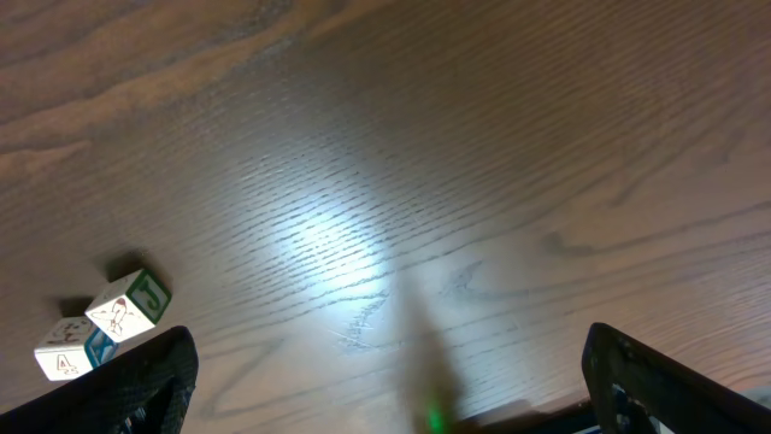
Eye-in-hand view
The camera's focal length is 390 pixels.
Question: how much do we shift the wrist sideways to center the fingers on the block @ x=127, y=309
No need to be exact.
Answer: Left 6 inches

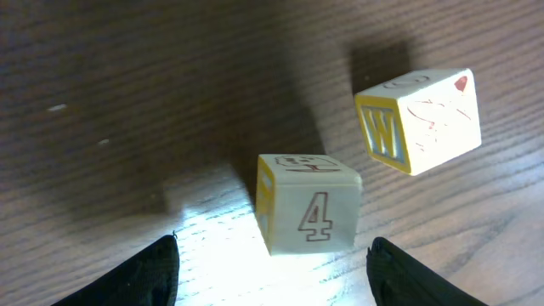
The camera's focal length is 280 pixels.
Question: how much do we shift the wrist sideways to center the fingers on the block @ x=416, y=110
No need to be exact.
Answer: Right 2 inches

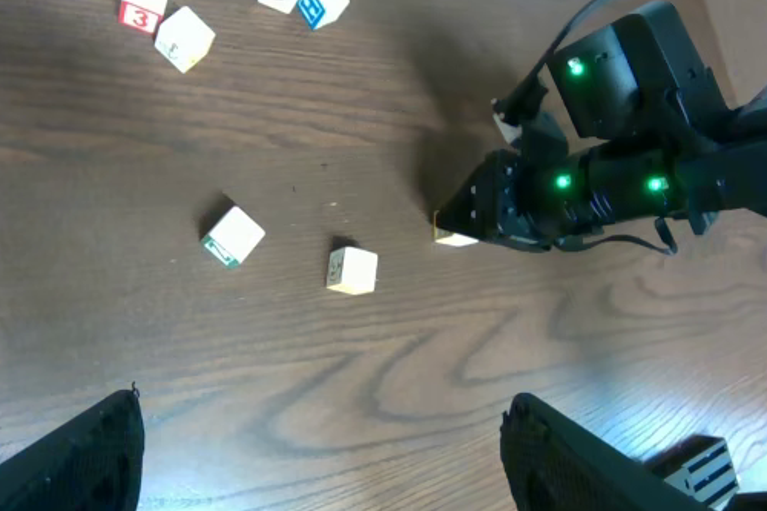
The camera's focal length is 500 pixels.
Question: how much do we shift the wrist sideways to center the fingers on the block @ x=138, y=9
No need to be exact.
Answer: Left 5 inches

